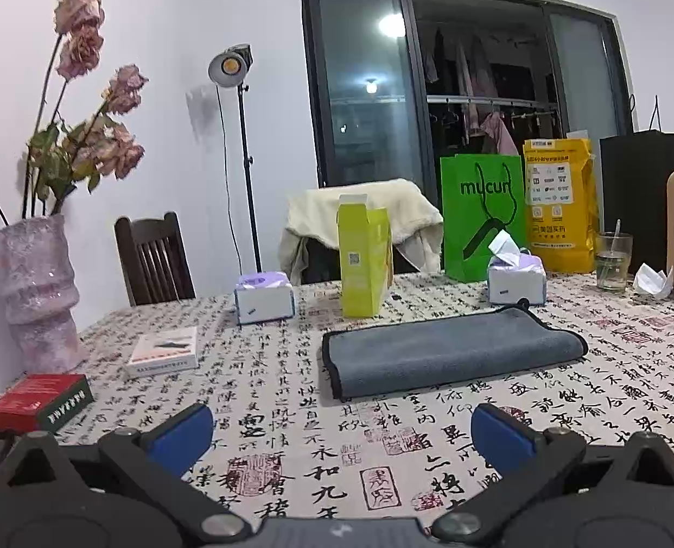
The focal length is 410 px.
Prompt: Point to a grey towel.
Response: 453,350

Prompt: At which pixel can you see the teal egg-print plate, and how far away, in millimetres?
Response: teal egg-print plate not found

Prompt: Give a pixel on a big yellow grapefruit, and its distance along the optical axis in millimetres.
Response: not in frame

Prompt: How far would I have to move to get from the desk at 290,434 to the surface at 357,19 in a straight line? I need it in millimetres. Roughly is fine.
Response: 2482

